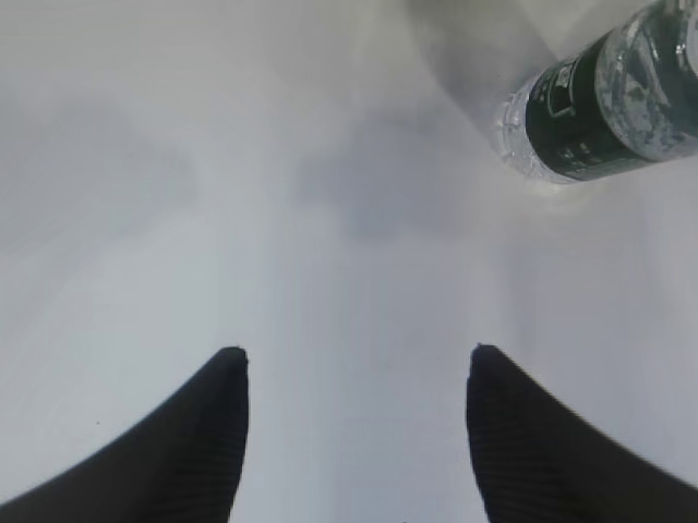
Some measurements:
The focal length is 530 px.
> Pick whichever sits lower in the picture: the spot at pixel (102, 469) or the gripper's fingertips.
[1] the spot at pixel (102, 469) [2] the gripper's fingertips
1
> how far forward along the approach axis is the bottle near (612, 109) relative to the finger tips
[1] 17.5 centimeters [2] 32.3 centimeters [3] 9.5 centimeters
3
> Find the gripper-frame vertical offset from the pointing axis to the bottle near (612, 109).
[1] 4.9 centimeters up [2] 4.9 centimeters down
1
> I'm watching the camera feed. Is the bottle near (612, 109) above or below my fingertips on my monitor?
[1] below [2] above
2
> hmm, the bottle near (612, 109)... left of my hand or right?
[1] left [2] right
2
